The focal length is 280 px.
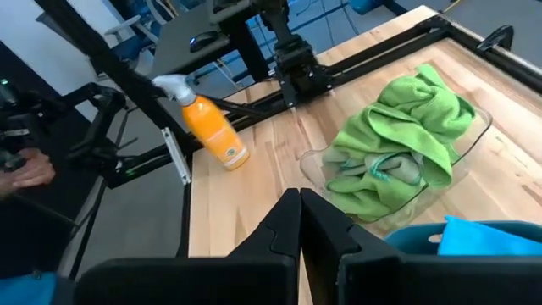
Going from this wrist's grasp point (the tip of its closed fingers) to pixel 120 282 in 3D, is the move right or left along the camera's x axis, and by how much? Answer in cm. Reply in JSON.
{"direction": "left", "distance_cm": 3.1}

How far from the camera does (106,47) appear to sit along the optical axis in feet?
1.815

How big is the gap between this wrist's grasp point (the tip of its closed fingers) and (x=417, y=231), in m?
0.270

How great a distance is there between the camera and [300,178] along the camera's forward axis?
0.577 m

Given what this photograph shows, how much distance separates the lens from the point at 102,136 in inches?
31.06

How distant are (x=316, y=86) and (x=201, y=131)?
0.315 meters

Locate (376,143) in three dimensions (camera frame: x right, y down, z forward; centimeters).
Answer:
(14.5, -1.3, 40.0)

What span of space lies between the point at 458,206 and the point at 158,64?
115.1cm

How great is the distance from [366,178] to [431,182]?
8.6cm

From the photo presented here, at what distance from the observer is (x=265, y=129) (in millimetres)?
723

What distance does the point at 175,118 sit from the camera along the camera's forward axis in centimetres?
70.7

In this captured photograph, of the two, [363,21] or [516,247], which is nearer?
[516,247]

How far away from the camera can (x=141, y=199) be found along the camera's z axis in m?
2.091

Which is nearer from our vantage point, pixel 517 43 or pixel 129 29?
pixel 517 43

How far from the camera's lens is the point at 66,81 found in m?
2.623

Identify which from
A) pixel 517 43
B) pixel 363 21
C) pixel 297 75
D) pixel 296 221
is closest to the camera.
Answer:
pixel 296 221

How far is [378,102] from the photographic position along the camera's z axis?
456 mm

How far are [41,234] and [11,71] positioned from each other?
1.176 meters

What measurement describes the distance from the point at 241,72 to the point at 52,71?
68.16 inches

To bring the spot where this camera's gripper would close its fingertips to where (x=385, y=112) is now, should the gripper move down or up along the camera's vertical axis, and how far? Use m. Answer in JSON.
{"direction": "up", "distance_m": 0.077}

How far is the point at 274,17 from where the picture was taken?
0.589m

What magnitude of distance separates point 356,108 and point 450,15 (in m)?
2.067

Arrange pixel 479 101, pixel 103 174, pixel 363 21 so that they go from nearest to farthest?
1. pixel 479 101
2. pixel 103 174
3. pixel 363 21

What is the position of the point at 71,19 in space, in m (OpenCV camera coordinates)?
(-0.377, -0.245, 0.500)

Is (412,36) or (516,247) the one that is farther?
(412,36)

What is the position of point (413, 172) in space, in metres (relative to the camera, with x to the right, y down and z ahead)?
(0.191, 0.028, 0.382)

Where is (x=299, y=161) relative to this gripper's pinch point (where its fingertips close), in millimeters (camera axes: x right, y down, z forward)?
(40, 1, 498)
